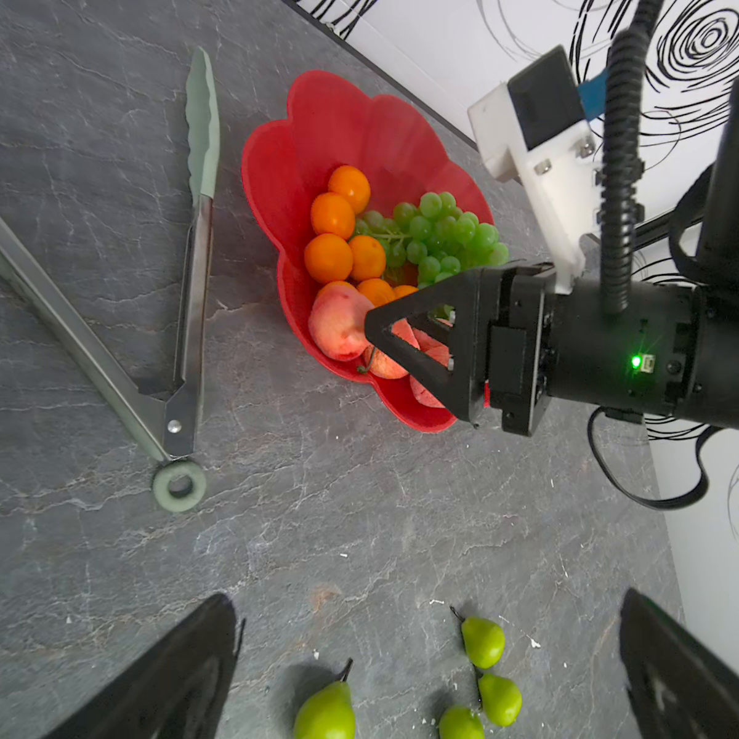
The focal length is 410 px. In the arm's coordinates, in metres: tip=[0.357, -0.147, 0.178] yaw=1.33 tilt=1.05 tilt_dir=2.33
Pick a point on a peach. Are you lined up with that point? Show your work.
Peach: at (341, 309)
Going straight down, the gripper lands at: (192, 576)
Error right in the image: about 0.039 m
Error up in the image: about 0.132 m
Image right, in the arm's axes = (cos(yaw), sin(yaw)) = (cos(1.33), sin(1.33)) = (0.238, 0.971)
Image up, in the arm's axes = (-sin(yaw), cos(yaw)) = (-0.971, 0.238)
Move = error right * image right + error up * image up = 0.039 * (0.238, 0.971) + 0.132 * (-0.971, 0.238) = (-0.119, 0.069) m
New position = tip + move = (0.357, -0.147) + (-0.119, 0.069) = (0.238, -0.078) m
Distance to move = sqrt((-0.119)^2 + 0.069^2) = 0.138 m
Lined up (within 0.02 m)? 0.138 >= 0.02, so no
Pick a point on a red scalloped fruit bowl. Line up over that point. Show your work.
Red scalloped fruit bowl: at (341, 127)
Going straight down, the gripper lands at: (192, 576)
Error right in the image: about 0.041 m
Error up in the image: about 0.287 m
Image right, in the arm's axes = (cos(yaw), sin(yaw)) = (cos(1.33), sin(1.33)) = (0.238, 0.971)
Image up, in the arm's axes = (-sin(yaw), cos(yaw)) = (-0.971, 0.238)
Move = error right * image right + error up * image up = 0.041 * (0.238, 0.971) + 0.287 * (-0.971, 0.238) = (-0.269, 0.108) m
New position = tip + move = (0.357, -0.147) + (-0.269, 0.108) = (0.088, -0.039) m
Distance to move = sqrt((-0.269)^2 + 0.108^2) = 0.290 m
Lined up before moving (within 0.02 m)? 0.290 >= 0.02, so no
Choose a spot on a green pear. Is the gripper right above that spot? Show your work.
Green pear: at (501, 696)
Going straight down, the gripper lands at: (192, 576)
Error right in the image: about 0.224 m
Error up in the image: about -0.089 m
Image right, in the arm's axes = (cos(yaw), sin(yaw)) = (cos(1.33), sin(1.33)) = (0.238, 0.971)
Image up, in the arm's axes = (-sin(yaw), cos(yaw)) = (-0.971, 0.238)
Move = error right * image right + error up * image up = 0.224 * (0.238, 0.971) + (-0.089) * (-0.971, 0.238) = (0.140, 0.196) m
New position = tip + move = (0.357, -0.147) + (0.140, 0.196) = (0.497, 0.049) m
Distance to move = sqrt(0.140^2 + 0.196^2) = 0.241 m
Lined up (within 0.02 m)? 0.241 >= 0.02, so no
